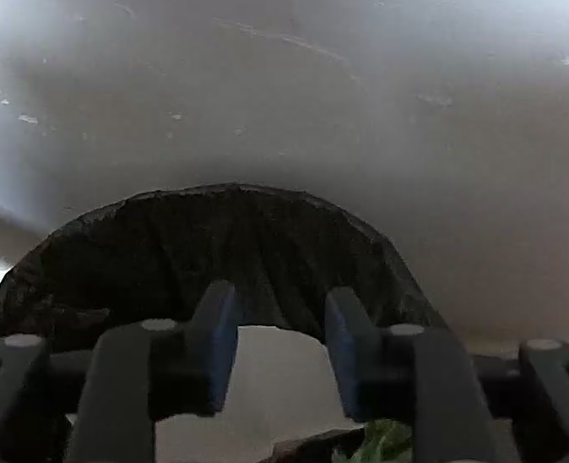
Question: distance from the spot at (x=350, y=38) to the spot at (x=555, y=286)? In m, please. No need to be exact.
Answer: 0.23 m

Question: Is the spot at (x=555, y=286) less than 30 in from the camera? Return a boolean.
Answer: True

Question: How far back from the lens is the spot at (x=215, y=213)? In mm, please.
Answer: 326 mm

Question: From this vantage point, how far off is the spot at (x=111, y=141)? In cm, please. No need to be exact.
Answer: 35 cm

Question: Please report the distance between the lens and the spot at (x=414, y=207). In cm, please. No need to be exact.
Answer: 33 cm

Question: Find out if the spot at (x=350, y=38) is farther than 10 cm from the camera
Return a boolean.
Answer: True

